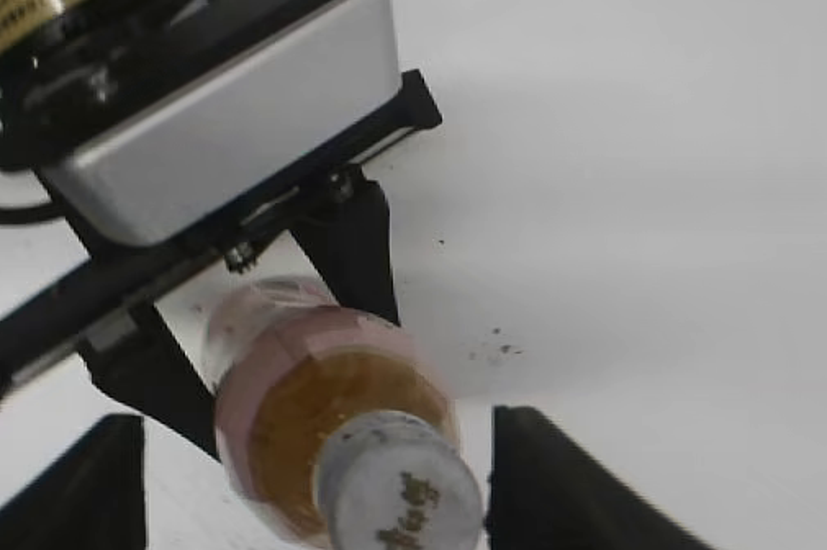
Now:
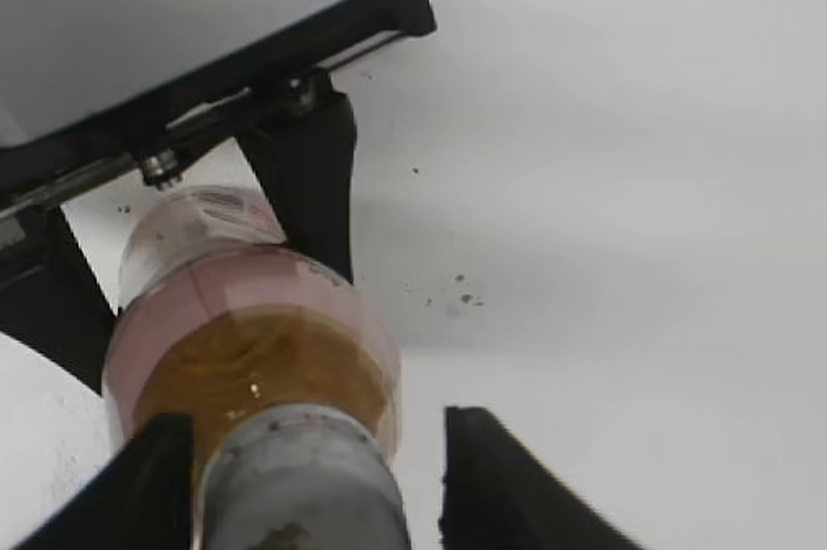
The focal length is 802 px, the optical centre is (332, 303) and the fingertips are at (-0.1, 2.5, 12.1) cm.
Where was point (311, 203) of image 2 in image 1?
[359, 271]
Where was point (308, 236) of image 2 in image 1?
[360, 299]
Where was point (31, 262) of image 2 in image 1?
[147, 345]
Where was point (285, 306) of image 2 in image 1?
[353, 346]
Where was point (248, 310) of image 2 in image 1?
[324, 352]
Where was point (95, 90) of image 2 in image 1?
[213, 194]
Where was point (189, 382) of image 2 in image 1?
[286, 414]
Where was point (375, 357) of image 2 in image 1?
[431, 378]
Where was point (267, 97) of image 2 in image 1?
[314, 191]
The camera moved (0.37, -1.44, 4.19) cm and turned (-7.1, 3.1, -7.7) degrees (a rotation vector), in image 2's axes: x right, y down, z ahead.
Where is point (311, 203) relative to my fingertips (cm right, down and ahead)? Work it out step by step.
Same point in image 1: (359, 271)
Lens distortion: small
With the camera's turn undone = (359, 271) rotated by (7.1, -3.1, 7.7) degrees = (327, 172)
Parallax in y = 172 - 203 = -31 px
Pixels from centre = 172 - 303 = -131 px
Depth = (focal length × move down - pixels from centre × move ahead) / parallax = (802 × (-1.44) - (-131) × 4.19) / (-31) = (-1154.88 - (-548.89)) / (-31) = -605.99 / (-31) = 19.5 cm
Right of the camera = (x - centre x) × depth / focal length = (311 - 332) × 19.5 / 802 = -0.5 cm
Down from the camera = (y - centre y) × depth / focal length = (203 - 303) × 19.5 / 802 = -2.4 cm
From the fingertips = (right, down, depth) - fingertips = (-0.5, -2.4, 19.5) - (-0.1, 2.5, 12.1) = (-0.4, -4.9, 7.4) cm
Between the fingers? no
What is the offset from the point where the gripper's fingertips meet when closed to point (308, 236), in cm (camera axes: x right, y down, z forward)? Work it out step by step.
Same point in image 1: (360, 299)
Lens distortion: small
With the camera's turn undone = (360, 299) rotated by (7.1, -3.1, 7.7) degrees = (324, 200)
Parallax in y = 200 - 236 = -36 px
Pixels from centre = 200 - 303 = -103 px
Depth = (focal length × move down - pixels from centre × move ahead) / parallax = (802 × (-1.44) - (-103) × 4.19) / (-36) = (-1154.88 - (-431.57)) / (-36) = -723.31 / (-36) = 20.1 cm
Right of the camera = (x - centre x) × depth / focal length = (308 - 332) × 20.1 / 802 = -0.6 cm
Down from the camera = (y - centre y) × depth / focal length = (236 - 303) × 20.1 / 802 = -1.7 cm
From the fingertips = (right, down, depth) - fingertips = (-0.6, -1.7, 20.1) - (-0.1, 2.5, 12.1) = (-0.5, -4.2, 8.0) cm
Between the fingers? no
